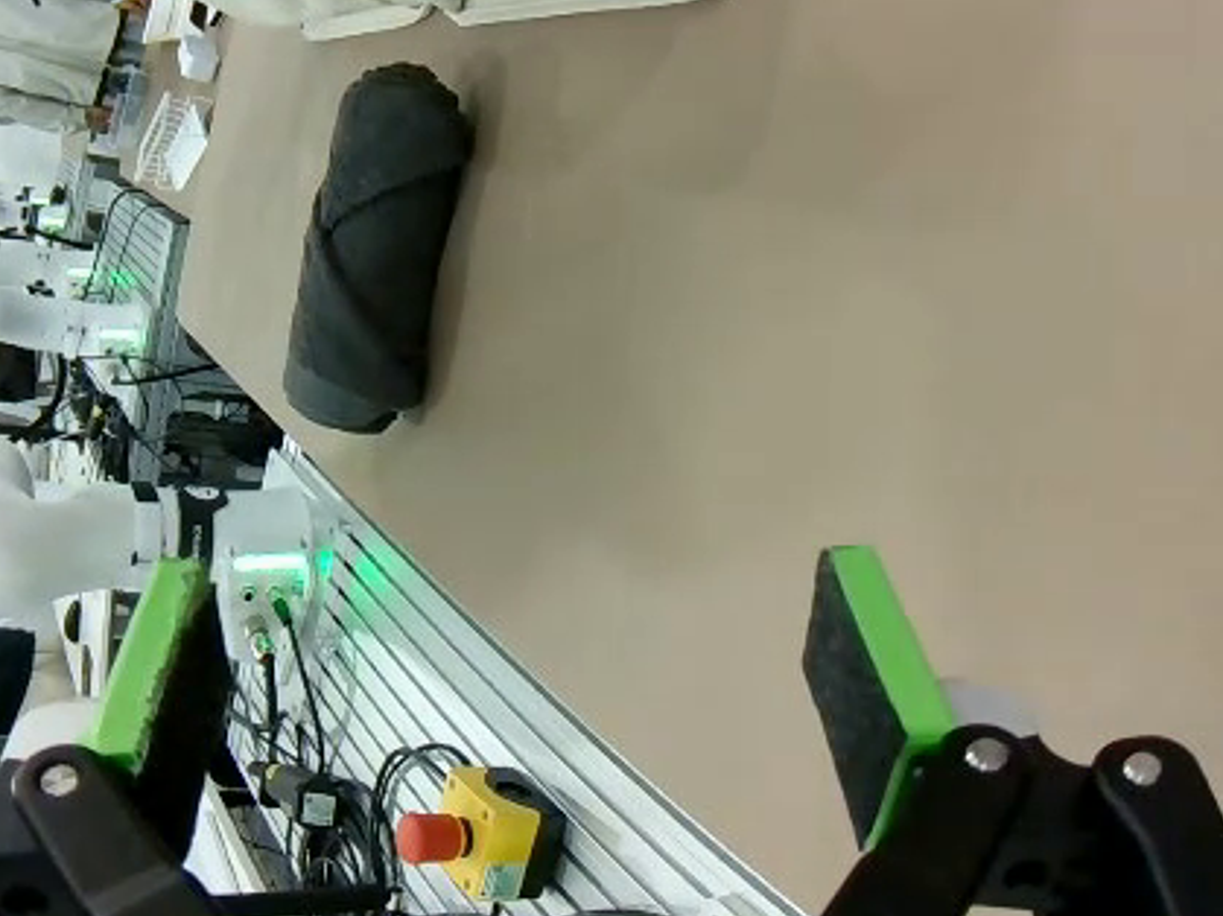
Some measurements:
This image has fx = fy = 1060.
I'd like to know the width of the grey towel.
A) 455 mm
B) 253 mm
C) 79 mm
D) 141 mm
C
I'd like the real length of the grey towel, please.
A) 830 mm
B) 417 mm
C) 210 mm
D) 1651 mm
C
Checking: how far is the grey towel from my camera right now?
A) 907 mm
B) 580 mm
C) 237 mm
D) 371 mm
B
